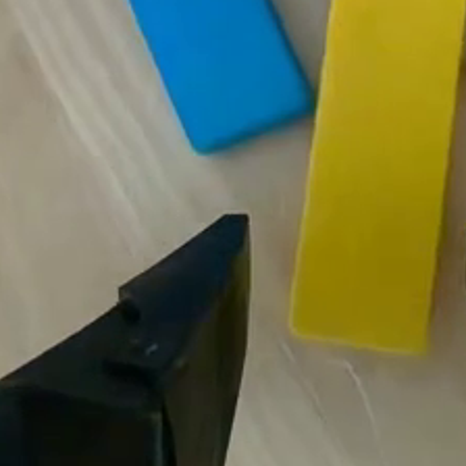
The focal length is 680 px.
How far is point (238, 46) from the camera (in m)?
0.122
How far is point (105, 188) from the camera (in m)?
0.135
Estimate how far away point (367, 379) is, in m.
0.129
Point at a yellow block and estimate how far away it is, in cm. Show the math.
Location: (367, 252)
Opposite edges: (314, 130), (448, 146)
Span in the image = sqrt((448 - 314)^2 + (146 - 130)^2) = 135 px
Actual span ≈ 2.4 cm
Depth = focal length * actual span / span in the image = 680 * 2.4 / 135 = 12.1 cm
